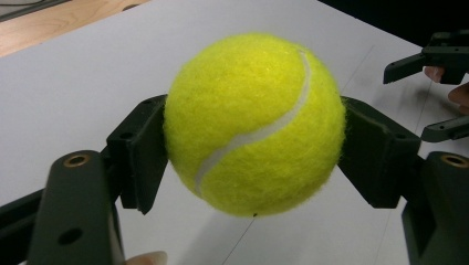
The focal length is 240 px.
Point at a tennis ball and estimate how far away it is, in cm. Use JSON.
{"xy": [254, 125], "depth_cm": 7.3}
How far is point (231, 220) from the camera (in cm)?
18.5
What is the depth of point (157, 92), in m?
0.251
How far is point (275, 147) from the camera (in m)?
0.073
